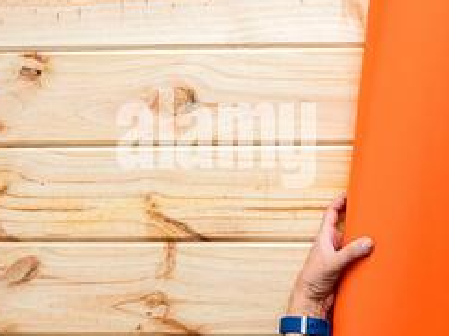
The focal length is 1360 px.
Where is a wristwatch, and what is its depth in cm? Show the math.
Position in the image: (305, 325)
Opposite edges: (279, 322), (329, 331)
Apparent size = √((329 - 279)² + (331 - 322)²) = 51 px
Actual size ≈ 6.4 cm
Depth = focal length · actual size / apparent size = 1360 · 6.4 / 51 = 170.7 cm
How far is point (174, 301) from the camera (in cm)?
183.1
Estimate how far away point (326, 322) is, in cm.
172.4
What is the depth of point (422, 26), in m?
1.645
